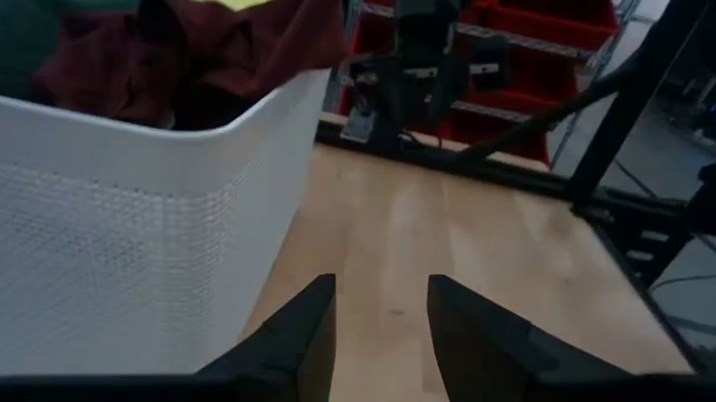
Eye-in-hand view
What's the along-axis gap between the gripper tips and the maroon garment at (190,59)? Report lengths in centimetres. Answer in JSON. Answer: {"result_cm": 15.0}
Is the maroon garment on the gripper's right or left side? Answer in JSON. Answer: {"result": "left"}
